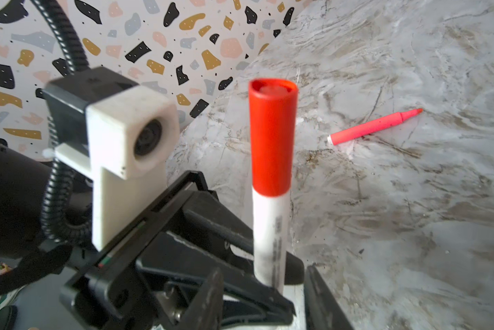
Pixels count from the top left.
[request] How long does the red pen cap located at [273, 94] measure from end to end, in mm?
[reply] approximately 40 mm
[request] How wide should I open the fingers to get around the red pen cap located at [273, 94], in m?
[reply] approximately 0.015 m
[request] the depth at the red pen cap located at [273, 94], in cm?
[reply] approximately 7.2 cm
